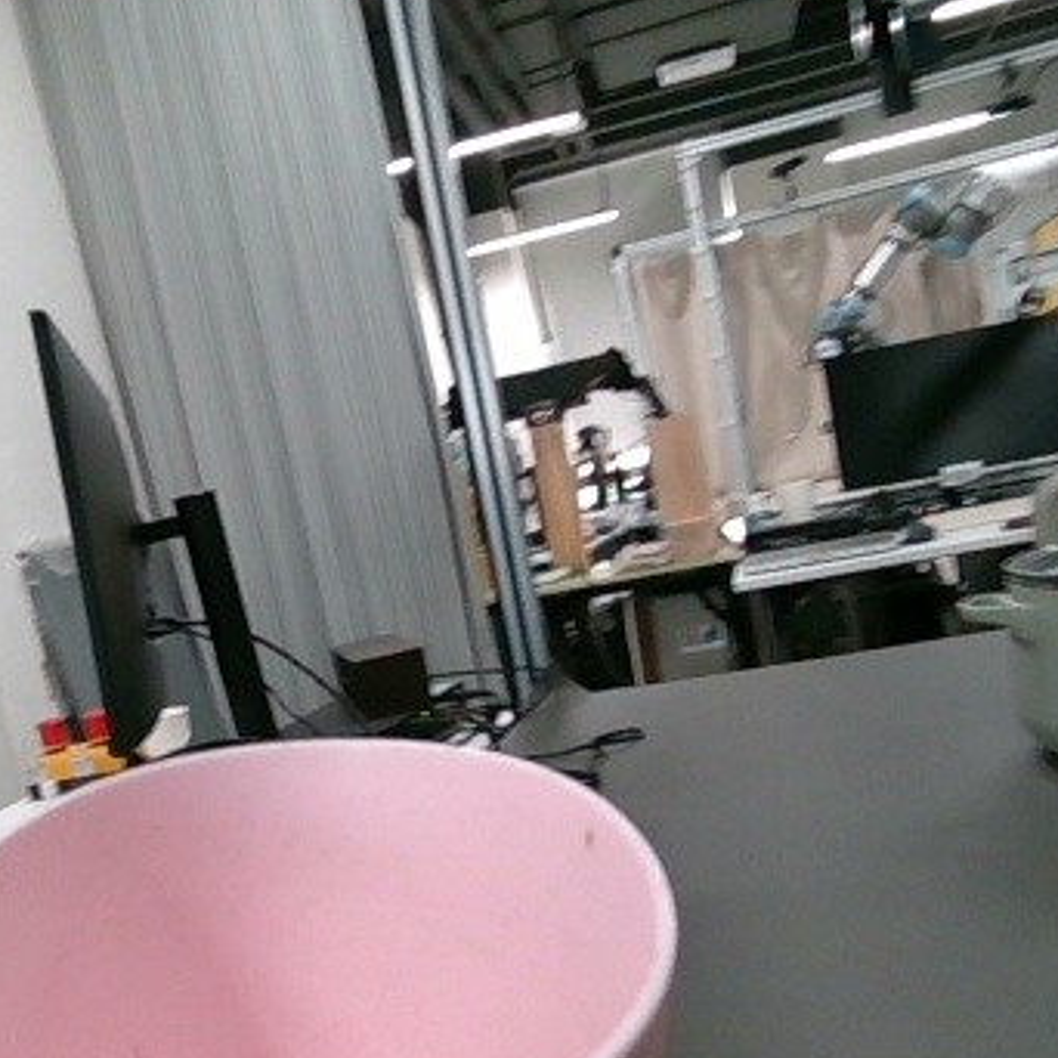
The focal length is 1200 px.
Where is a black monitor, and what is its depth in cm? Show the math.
Pixel: (982, 394)
Edge pixels: (939, 337), (962, 462)
Apparent span = √((962 - 939)² + (462 - 337)²) = 127 px
Real span ≈ 29.4 cm
Distance from the camera = focal length × real span / apparent span = 1200 × 29.4 / 127 = 277.8 cm
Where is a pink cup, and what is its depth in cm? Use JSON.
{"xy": [286, 1022], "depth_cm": 14.8}
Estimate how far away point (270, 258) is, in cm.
260.9
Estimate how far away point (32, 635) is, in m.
2.377
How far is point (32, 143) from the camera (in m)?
2.620
